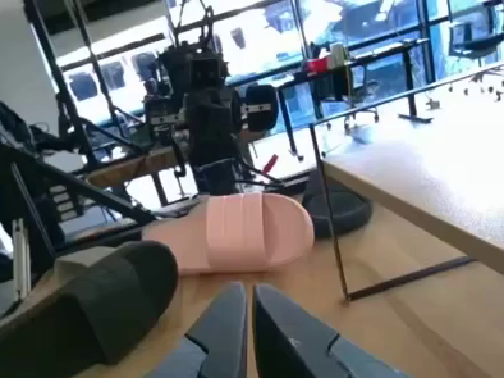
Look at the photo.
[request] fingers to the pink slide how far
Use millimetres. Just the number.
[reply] 391
